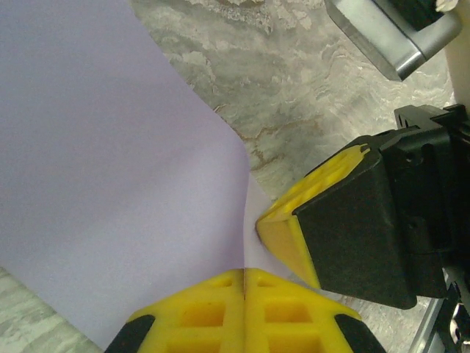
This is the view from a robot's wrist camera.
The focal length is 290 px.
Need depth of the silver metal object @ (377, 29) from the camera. 0.092 m
